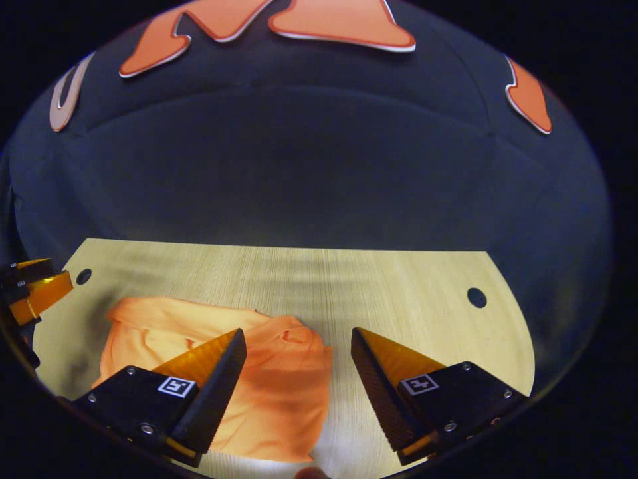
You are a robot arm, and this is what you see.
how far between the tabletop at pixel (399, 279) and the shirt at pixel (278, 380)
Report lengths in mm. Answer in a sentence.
Taking depth into account, the tabletop at pixel (399, 279) and the shirt at pixel (278, 380) are 259 millimetres apart.
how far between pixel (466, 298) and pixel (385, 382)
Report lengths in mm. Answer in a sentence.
Taking depth into account, pixel (466, 298) and pixel (385, 382) are 340 millimetres apart.
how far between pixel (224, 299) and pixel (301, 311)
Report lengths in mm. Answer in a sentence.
Taking depth into account, pixel (224, 299) and pixel (301, 311) are 114 millimetres apart.
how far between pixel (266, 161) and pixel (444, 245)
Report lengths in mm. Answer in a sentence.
Taking depth into account, pixel (266, 161) and pixel (444, 245) are 379 millimetres apart.
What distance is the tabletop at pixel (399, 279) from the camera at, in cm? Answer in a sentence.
The range from the camera to the tabletop at pixel (399, 279) is 34.4 centimetres.
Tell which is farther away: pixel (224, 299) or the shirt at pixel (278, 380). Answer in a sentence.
Comparing pixel (224, 299) with the shirt at pixel (278, 380), the object at greater depth is pixel (224, 299).
